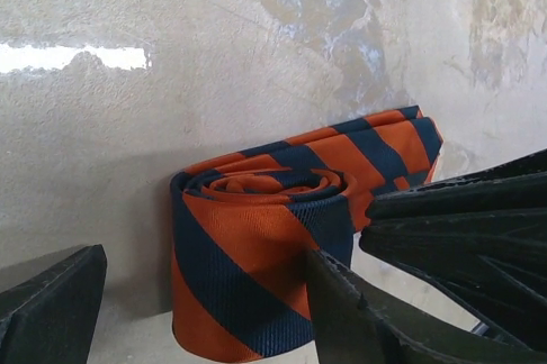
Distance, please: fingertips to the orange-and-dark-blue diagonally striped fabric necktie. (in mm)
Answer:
28
